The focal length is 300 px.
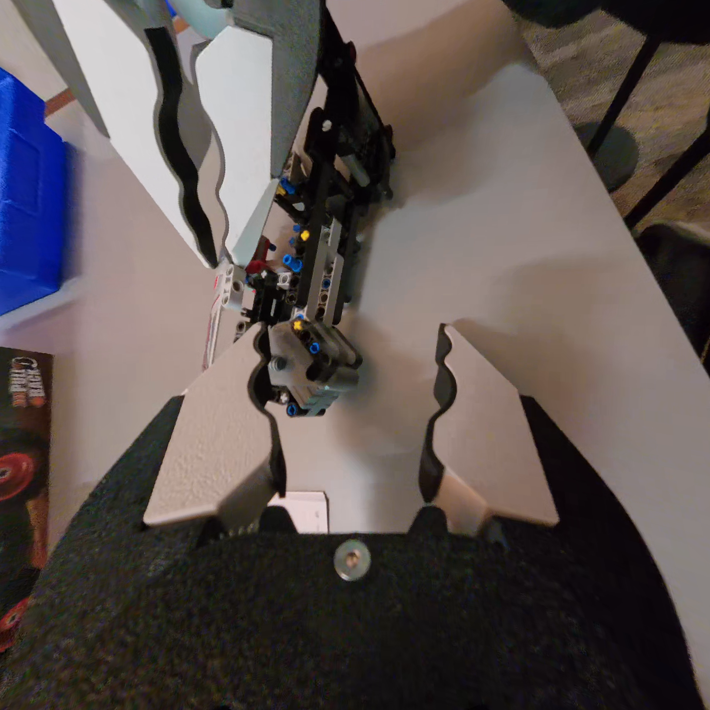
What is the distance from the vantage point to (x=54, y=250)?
0.922ft

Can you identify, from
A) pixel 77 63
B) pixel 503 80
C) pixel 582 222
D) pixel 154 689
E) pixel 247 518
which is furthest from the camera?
pixel 503 80

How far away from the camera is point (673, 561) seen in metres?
0.132

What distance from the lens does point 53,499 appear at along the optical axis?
0.234 meters

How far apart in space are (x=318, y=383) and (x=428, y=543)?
0.091m

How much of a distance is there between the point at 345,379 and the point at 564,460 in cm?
9.4

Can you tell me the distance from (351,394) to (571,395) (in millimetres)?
119

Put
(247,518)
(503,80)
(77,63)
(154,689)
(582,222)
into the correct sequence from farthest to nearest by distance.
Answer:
(503,80) > (582,222) > (77,63) > (247,518) > (154,689)

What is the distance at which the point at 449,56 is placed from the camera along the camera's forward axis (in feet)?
0.694

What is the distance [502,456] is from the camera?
0.236ft

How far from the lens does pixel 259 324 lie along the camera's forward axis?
0.125m

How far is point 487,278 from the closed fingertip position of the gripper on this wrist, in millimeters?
88

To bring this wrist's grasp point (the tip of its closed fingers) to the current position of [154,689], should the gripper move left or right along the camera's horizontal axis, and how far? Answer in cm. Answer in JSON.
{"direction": "left", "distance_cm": 2.5}

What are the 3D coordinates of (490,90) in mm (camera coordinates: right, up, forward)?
(90, 176, 198)

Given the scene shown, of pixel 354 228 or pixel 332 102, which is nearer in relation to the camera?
pixel 332 102

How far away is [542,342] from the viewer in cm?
16.3

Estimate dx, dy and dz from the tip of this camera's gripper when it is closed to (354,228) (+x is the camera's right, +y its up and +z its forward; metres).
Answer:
(0.000, 0.064, 0.031)

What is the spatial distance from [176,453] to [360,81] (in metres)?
0.183

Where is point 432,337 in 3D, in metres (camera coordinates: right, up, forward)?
(0.047, 0.010, 0.179)

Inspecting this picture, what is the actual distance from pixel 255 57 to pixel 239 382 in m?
0.103

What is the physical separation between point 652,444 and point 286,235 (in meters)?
0.247

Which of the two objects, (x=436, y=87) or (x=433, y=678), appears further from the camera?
(x=436, y=87)

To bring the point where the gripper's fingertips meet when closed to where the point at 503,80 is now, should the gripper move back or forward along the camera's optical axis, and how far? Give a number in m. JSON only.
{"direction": "forward", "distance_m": 0.044}

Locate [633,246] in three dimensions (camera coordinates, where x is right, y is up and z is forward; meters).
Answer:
(0.149, 0.058, 0.159)

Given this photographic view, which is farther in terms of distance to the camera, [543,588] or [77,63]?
[77,63]

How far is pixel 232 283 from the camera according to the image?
0.157m

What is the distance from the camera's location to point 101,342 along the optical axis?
0.253 meters
